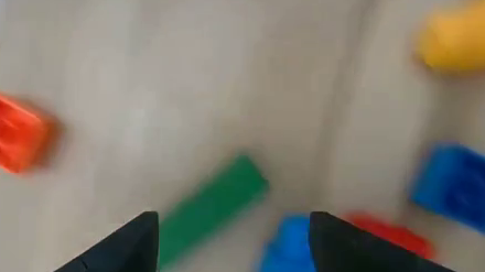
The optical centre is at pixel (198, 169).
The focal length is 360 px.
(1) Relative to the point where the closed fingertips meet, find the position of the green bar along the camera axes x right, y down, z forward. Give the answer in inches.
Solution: [0.1, -0.2, 2.8]
